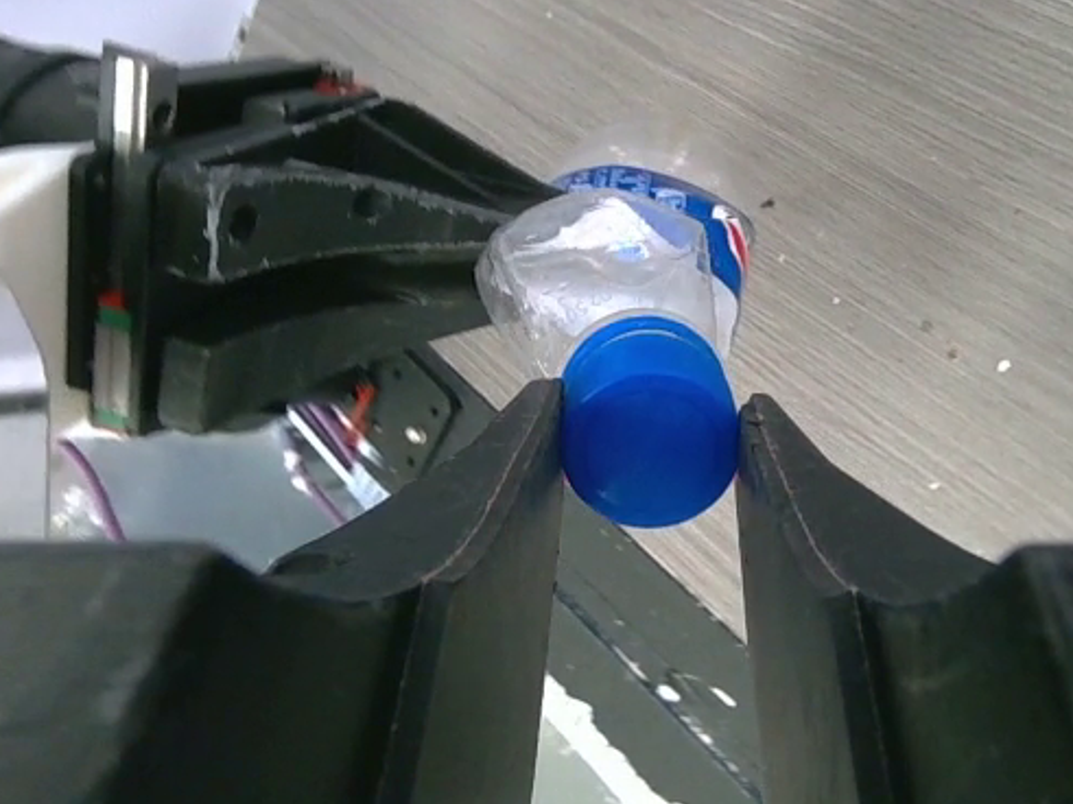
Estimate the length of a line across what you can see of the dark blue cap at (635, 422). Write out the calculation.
True size ≈ 2.7 cm
Edges: (562, 422), (737, 422)
Apparent size = 737 - 562 = 175 px
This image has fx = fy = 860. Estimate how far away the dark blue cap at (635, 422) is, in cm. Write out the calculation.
Depth = focal length * true size / apparent size = 860 * 2.7 / 175 = 13.3 cm
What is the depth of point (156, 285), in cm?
16.3
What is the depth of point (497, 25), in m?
0.51
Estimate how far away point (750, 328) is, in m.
0.43
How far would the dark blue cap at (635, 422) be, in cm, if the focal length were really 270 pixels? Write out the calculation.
Depth = focal length * true size / apparent size = 270 * 2.7 / 175 = 4.2 cm
